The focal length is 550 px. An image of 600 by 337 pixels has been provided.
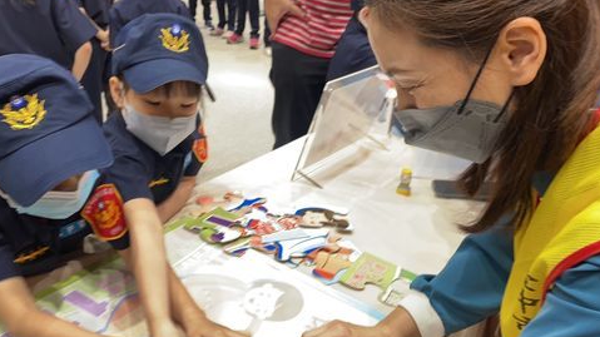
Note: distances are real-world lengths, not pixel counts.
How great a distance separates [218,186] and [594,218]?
33.6 inches

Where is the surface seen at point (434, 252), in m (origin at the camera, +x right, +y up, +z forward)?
(0.26, -0.16, 1.09)

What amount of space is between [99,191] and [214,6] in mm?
5464

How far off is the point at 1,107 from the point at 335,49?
3.63 ft

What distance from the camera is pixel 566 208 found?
61cm

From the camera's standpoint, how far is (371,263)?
1027 millimetres

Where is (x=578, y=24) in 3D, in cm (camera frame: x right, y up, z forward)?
(28, 15, 58)

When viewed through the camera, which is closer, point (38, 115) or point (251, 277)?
point (38, 115)

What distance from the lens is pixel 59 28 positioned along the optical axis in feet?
6.72

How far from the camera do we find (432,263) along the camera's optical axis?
106cm

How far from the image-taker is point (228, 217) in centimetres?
113

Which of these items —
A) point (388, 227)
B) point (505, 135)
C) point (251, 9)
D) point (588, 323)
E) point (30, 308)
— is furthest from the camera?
point (251, 9)

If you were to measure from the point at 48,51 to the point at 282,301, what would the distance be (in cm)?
160

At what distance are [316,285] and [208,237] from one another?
0.23 m

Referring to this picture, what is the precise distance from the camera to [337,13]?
1661 mm

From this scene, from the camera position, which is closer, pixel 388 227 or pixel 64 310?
pixel 64 310

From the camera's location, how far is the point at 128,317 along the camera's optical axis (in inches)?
33.9

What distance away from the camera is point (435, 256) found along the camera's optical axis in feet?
3.54

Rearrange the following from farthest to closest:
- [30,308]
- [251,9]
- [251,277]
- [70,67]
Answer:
1. [251,9]
2. [70,67]
3. [251,277]
4. [30,308]

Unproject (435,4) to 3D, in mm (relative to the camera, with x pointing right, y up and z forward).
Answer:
(140, 170, 587)

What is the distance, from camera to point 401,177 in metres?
1.34

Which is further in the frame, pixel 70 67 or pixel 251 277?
pixel 70 67

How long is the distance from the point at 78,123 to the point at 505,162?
60 cm
